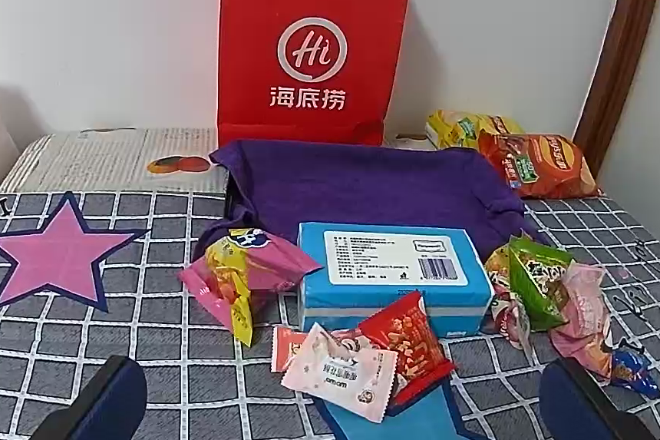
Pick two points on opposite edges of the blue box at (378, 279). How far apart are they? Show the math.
Actual size ≈ 15.2 cm
Opposite edges: (305, 276), (489, 284)
Apparent size = √((489 - 305)² + (284 - 276)²) = 184 px
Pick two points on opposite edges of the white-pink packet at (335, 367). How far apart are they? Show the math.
Actual size ≈ 7.5 cm
Opposite edges: (297, 352), (392, 390)
Apparent size = √((392 - 297)² + (390 - 352)²) = 102 px
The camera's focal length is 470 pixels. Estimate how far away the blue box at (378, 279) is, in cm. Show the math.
Depth = focal length × actual size / apparent size = 470 × 15.2 / 184 = 38.8 cm
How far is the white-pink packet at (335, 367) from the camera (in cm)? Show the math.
Depth = focal length × actual size / apparent size = 470 × 7.5 / 102 = 34.6 cm
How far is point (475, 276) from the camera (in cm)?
38.5
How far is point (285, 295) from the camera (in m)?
0.414
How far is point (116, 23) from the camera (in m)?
0.561
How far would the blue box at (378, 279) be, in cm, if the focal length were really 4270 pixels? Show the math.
Depth = focal length × actual size / apparent size = 4270 × 15.2 / 184 = 352.7 cm
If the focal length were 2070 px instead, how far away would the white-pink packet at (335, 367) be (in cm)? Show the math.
Depth = focal length × actual size / apparent size = 2070 × 7.5 / 102 = 152.2 cm
